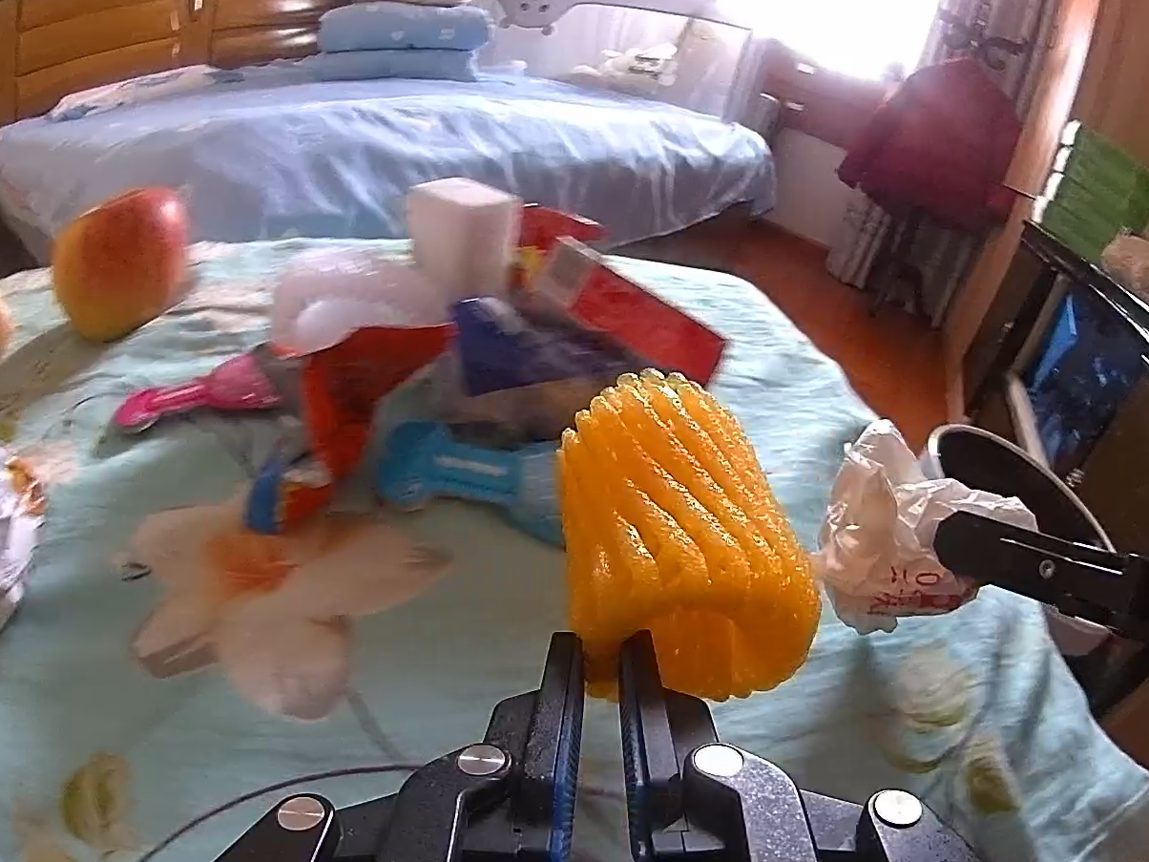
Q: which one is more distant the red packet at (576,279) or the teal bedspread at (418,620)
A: the red packet
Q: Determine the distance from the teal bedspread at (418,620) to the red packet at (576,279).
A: about 14 cm
